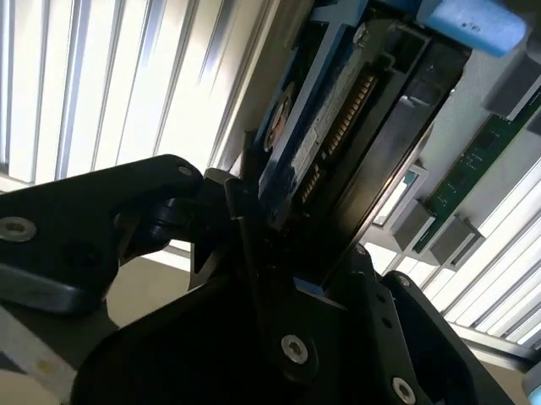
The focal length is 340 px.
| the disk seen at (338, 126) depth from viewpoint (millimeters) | 79 |
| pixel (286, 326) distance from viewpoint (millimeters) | 70 |
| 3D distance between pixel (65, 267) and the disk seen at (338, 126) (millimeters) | 65 |
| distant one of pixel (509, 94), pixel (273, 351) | pixel (509, 94) |
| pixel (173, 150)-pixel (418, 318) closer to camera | pixel (418, 318) |
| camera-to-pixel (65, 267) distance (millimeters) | 63 |
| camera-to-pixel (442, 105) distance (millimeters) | 68 |
